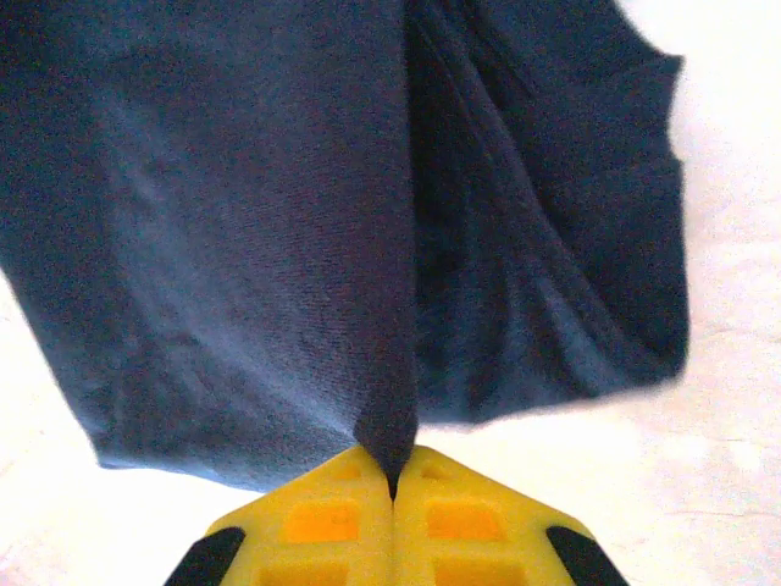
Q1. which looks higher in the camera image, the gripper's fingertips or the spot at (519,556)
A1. the gripper's fingertips

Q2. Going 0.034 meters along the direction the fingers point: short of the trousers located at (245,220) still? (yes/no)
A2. yes

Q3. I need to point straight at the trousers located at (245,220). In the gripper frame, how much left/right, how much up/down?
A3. 0.044 meters to the left; 0.028 meters up

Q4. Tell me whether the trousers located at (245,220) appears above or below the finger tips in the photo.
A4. above

